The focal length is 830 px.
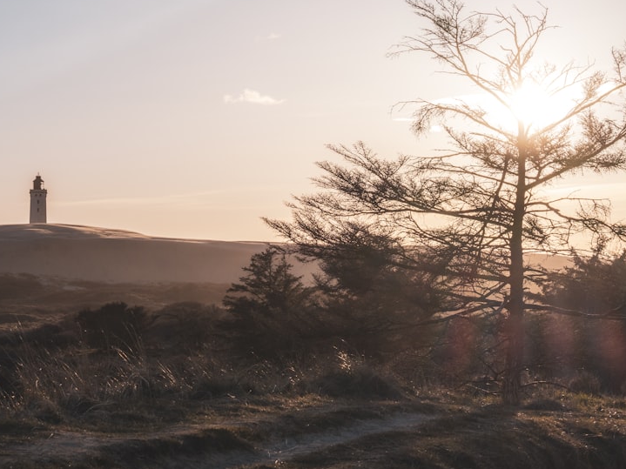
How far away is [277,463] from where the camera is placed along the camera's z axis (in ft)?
23.2

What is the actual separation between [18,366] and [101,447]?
8495 millimetres

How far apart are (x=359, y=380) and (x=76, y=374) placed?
4.22 meters

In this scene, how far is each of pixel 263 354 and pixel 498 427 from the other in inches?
576

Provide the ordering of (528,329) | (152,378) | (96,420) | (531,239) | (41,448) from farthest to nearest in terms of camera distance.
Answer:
1. (528,329)
2. (531,239)
3. (152,378)
4. (96,420)
5. (41,448)

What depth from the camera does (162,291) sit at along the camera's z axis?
2568 inches

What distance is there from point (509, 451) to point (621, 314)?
807 cm

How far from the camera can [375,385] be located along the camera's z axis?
40.2 feet

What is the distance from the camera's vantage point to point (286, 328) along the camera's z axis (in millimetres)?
17741

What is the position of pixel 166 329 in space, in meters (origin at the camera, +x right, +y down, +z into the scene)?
(-5.82, 3.78, 32.93)

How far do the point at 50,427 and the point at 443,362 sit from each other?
51.5ft

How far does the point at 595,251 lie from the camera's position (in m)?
14.7

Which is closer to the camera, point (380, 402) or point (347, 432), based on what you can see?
point (347, 432)

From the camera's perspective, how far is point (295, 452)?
766cm

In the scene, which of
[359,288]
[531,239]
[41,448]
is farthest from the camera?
[359,288]

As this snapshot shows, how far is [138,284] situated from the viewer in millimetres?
77640

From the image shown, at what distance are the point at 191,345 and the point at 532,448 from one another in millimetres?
19494

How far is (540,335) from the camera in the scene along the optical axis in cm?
2501

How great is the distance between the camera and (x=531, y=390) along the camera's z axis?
1812 centimetres

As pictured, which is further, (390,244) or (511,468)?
(390,244)

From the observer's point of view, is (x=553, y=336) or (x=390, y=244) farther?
(x=553, y=336)

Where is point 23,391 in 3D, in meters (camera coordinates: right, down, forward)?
(-3.45, 1.87, 9.77)

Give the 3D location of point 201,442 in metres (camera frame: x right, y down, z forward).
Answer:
(-0.99, 1.86, 7.39)
